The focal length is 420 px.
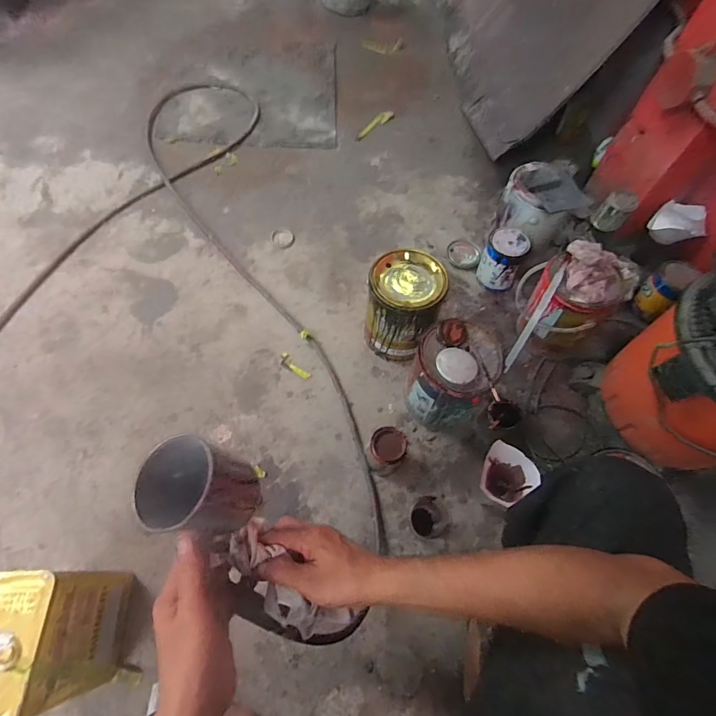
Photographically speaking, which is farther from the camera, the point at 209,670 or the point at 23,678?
the point at 23,678

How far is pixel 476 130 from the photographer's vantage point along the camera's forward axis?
4.644ft

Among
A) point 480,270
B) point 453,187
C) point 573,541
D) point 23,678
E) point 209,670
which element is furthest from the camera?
point 453,187

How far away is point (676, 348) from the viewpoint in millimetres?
662

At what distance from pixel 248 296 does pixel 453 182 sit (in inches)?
28.13

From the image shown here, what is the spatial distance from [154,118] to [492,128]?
1.077 m

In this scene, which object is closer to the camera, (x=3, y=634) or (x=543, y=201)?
(x=3, y=634)

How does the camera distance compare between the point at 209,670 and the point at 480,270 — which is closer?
the point at 209,670

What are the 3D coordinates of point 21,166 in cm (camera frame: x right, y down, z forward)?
(-95.9, -54.6, 123.7)

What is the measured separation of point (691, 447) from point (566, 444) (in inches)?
9.29

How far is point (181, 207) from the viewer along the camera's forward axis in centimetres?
118.7

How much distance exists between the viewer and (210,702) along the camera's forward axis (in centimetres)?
35.3

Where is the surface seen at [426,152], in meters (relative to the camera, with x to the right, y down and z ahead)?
(0.230, -0.685, 1.399)

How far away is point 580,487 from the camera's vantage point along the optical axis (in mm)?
453

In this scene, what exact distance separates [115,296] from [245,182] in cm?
49.9

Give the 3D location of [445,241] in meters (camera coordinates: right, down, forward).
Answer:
(0.250, -0.330, 1.183)

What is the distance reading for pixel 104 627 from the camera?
65.8 cm

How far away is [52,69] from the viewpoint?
146.6 centimetres

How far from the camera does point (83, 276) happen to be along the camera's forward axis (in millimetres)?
1055

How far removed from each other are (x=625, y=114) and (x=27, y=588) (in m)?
1.614

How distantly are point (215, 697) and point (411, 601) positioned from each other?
18.7 centimetres

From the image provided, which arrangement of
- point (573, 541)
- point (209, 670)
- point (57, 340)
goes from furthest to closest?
point (57, 340) > point (573, 541) > point (209, 670)

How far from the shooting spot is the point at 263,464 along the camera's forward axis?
0.891m
